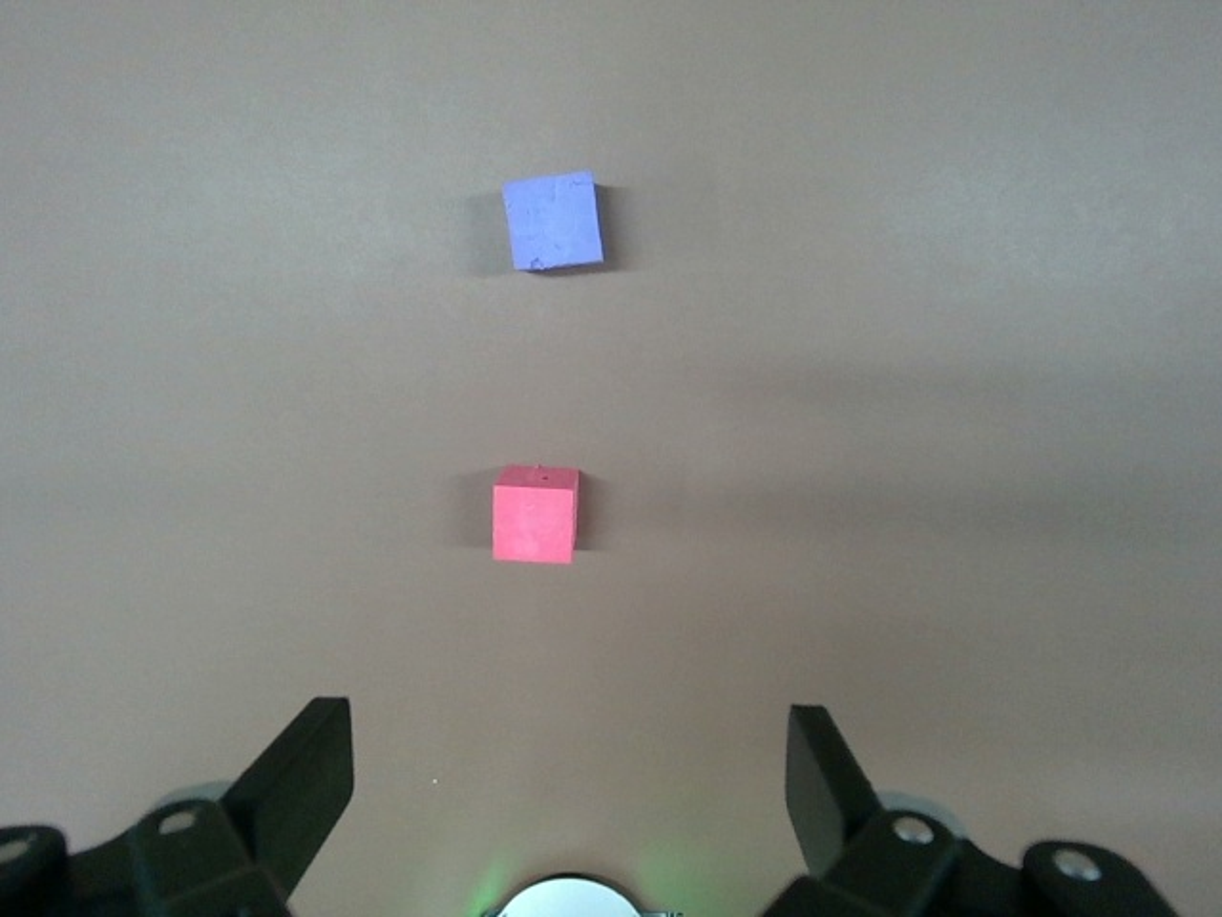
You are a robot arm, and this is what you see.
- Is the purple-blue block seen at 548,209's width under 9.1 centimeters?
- Yes.
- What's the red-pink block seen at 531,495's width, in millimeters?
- 62 millimeters.
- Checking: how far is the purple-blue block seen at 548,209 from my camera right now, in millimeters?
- 501 millimeters.
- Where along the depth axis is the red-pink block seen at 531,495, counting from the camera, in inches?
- 21.7 inches.
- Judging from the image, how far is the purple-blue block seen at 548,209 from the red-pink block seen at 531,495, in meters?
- 0.203 meters.
